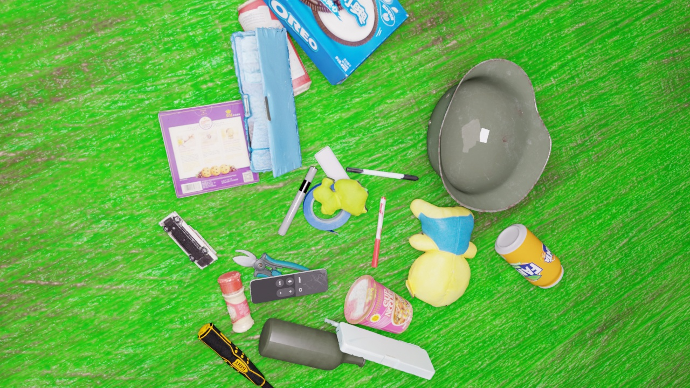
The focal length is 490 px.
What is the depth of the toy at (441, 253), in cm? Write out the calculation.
Edges: (444, 206), (438, 307)
Actual span ≈ 20.1 cm
Apparent span = √((444 - 438)² + (307 - 206)²) = 101 px
Depth = focal length × actual span / apparent span = 490 × 20.1 / 101 = 97.5 cm
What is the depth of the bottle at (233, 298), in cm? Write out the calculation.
Edges: (227, 272), (245, 331)
Actual span ≈ 11.3 cm
Apparent span = √((245 - 227)² + (331 - 272)²) = 62 px
Depth = focal length × actual span / apparent span = 490 × 11.3 / 62 = 89.3 cm
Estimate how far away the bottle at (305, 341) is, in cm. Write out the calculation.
Edges: (260, 336), (365, 360)
Actual span ≈ 20.5 cm
Apparent span = √((365 - 260)² + (360 - 336)²) = 108 px
Depth = focal length × actual span / apparent span = 490 × 20.5 / 108 = 93.0 cm
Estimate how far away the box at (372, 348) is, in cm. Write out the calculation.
Edges: (324, 319), (433, 375)
Actual span ≈ 23.2 cm
Apparent span = √((433 - 324)² + (375 - 319)²) = 123 px
Depth = focal length × actual span / apparent span = 490 × 23.2 / 123 = 92.4 cm
